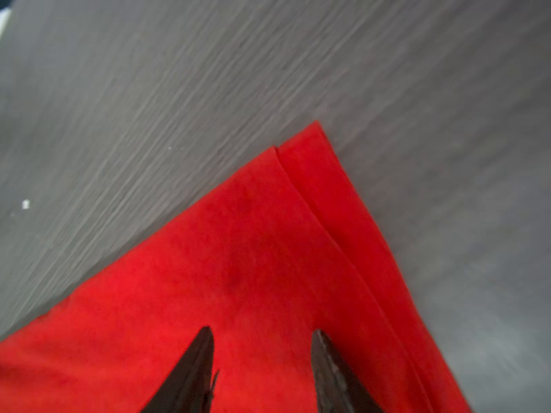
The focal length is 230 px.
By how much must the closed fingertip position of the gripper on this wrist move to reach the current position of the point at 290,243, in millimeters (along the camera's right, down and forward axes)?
(13, -35, 15)

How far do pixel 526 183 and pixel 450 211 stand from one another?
0.071ft

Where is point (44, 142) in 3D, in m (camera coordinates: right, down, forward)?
(-0.162, -0.042, 0.154)

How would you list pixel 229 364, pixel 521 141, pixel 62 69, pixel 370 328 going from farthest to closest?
1. pixel 62 69
2. pixel 229 364
3. pixel 370 328
4. pixel 521 141

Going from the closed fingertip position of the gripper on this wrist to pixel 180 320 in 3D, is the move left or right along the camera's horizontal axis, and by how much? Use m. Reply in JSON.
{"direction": "left", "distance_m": 0.049}

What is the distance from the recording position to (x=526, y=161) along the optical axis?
79 millimetres

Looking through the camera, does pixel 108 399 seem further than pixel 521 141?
Yes

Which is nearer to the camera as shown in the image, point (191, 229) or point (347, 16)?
point (347, 16)

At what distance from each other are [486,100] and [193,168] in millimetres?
119

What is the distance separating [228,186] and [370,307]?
0.08 m

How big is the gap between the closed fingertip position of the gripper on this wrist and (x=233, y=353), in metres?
0.04

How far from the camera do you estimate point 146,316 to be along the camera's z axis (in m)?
0.14

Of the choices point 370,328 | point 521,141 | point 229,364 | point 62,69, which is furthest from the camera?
point 62,69

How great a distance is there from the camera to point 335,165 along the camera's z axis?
96 millimetres

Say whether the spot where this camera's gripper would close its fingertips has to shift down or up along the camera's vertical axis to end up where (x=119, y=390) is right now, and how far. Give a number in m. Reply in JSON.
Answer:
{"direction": "down", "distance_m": 0.066}

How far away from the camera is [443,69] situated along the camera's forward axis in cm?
8.5

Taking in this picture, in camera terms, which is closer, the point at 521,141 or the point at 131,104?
the point at 521,141

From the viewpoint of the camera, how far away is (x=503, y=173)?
81mm

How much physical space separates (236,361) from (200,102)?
12.8 centimetres

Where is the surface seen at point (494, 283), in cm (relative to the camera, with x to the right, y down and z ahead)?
(7.4, 2.5, 8.3)

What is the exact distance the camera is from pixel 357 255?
0.10m

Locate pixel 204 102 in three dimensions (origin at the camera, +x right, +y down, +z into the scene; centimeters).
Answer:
(-3.6, -4.8, 11.4)

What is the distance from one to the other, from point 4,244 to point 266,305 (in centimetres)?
22.3

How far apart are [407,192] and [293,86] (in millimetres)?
61

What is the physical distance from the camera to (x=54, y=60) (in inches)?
5.80

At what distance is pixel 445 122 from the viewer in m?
0.09

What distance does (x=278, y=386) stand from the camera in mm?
116
